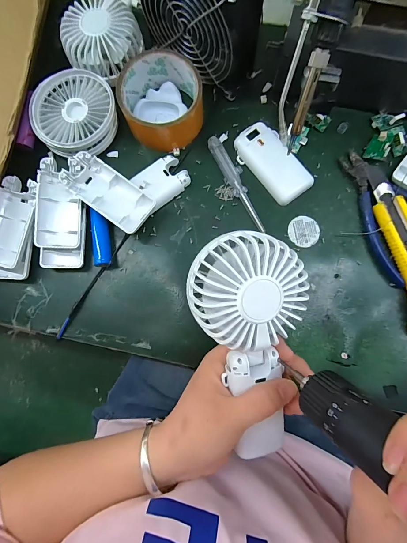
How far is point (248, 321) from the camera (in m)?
0.212
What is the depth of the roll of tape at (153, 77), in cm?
32.5
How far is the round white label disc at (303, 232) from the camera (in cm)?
31.8
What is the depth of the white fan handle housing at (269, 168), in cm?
32.3
